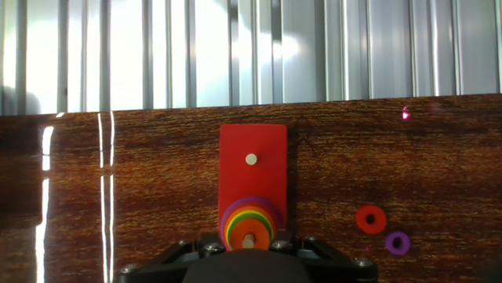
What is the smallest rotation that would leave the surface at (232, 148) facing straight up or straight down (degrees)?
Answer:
3°
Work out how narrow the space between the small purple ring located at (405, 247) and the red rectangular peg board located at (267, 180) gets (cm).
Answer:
9 cm
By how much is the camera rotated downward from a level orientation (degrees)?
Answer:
86°
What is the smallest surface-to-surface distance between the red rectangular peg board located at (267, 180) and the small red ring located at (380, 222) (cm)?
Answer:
6 cm
